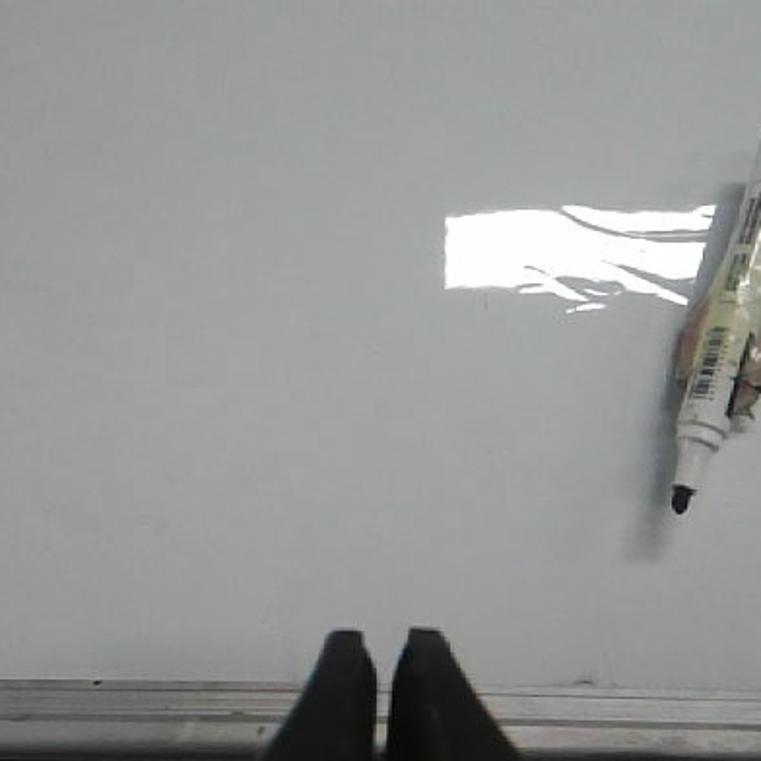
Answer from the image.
Seen from the wrist camera, the marker located at 728,340 is offset from the fingertips by 10 cm right.
Along the gripper's pointing direction, the marker located at 728,340 lies ahead of the fingertips by 18 cm.
